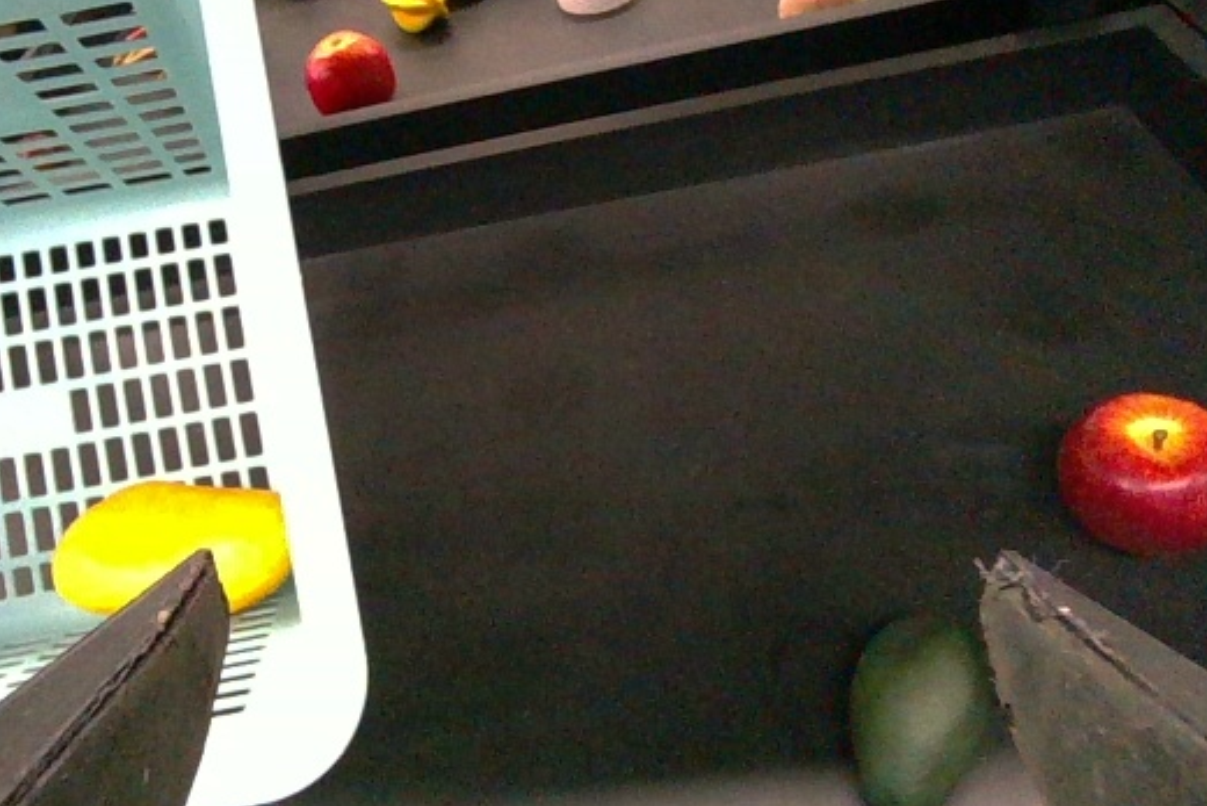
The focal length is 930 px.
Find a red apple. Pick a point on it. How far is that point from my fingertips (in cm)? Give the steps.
Where the fingertips would meet: at (573, 564), depth ≈ 10.0 cm
Red apple: at (1145, 463), depth ≈ 44.9 cm
Ahead = object depth - fingertip depth = 44.9 - 10.0 = 34.9 cm
Right of the fingertips ≈ 30.8 cm
Down from the fingertips ≈ 3.0 cm
Distance = sqrt(ahead^2 + right^2 + down^2) = sqrt(34.9^2 + 30.8^2 + 3.0^2) = 46.6 cm
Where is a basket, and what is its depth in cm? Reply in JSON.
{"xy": [31, 310], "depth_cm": 47.4}
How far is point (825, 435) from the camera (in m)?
0.57
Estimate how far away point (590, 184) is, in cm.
76.4
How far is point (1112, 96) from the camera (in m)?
0.70
